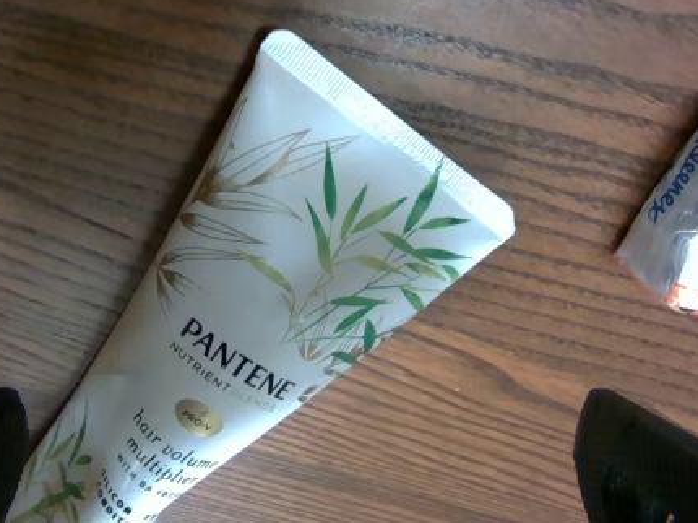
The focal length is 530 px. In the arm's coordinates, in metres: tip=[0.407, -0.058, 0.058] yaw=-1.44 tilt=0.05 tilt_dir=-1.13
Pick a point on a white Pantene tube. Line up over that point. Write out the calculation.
White Pantene tube: pixel (333, 224)
Spot straight below the gripper: (280, 315)
Offset right in the picture ≈ 0.013 m
Offset up in the picture ≈ 0.019 m
Picture right, in the arm's axes = (cos(yaw), sin(yaw)) = (cos(-1.44), sin(-1.44)) = (0.130, -0.991)
Picture up, in the arm's axes = (-sin(yaw), cos(yaw)) = (0.991, 0.130)
Move = offset right · picture right + offset up · picture up = 0.013 · (0.130, -0.991) + 0.019 · (0.991, 0.130) = (0.021, -0.010) m
Target = tip + move = (0.407, -0.058) + (0.021, -0.010) = (0.428, -0.068) m
Length of the move = √(0.021² + (-0.010)²) = 0.023 m
Lined up to begin with (within 0.02 m)? 0.023 ≥ 0.02, so no
